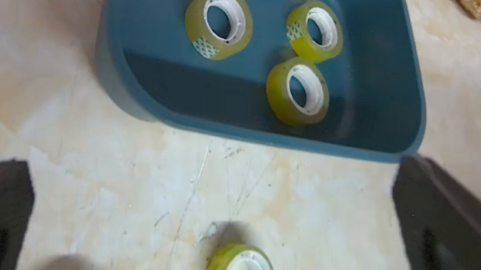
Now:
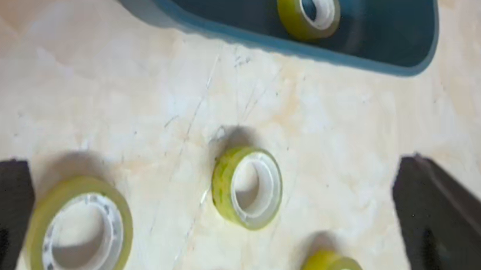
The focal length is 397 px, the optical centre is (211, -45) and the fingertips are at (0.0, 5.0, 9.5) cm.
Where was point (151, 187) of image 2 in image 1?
out of view
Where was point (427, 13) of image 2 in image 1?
[414, 96]
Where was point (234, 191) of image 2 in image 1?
out of view
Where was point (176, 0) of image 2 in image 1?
[159, 99]
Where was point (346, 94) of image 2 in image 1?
[341, 183]
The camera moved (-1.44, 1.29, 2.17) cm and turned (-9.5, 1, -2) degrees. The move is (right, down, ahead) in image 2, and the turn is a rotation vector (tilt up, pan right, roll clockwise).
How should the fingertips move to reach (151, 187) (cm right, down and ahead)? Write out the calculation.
Same point in image 1: out of view, so can't triangulate
Depth ≈ 21.5 cm
Right of the camera ≈ -3.2 cm
Down from the camera ≈ 11.8 cm
Offset = (right, down, depth) − fingertips = (-3.2, 11.8, 21.5) − (0.0, 5.0, 9.5) = (-3.2, 6.8, 12.0) cm
Between the fingers? no
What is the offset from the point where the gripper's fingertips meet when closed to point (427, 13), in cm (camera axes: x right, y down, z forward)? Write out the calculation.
Same point in image 1: (414, 96)
Lens distortion: small
With the camera's turn undone = (414, 96) rotated by (9.5, -1, 2) degrees = (393, 31)
Shift in x = 393 − 427 = -34 px
Pixels from centre = 393 − 211 = 182 px
Depth = (focal length × move right − pixels from centre × move ahead) ÷ shift = (397 × (-1.44) − 182 × 2.17) ÷ (-34) = (-571.68 − 394.94) ÷ (-34) = -966.62 ÷ (-34) = 28.4 cm
Right of the camera ≈ 15.5 cm
Down from the camera ≈ 3.9 cm
Offset = (right, down, depth) − fingertips = (15.5, 3.9, 28.4) − (0.0, 5.0, 9.5) = (15.5, -1.1, 18.9) cm
Between the fingers? no
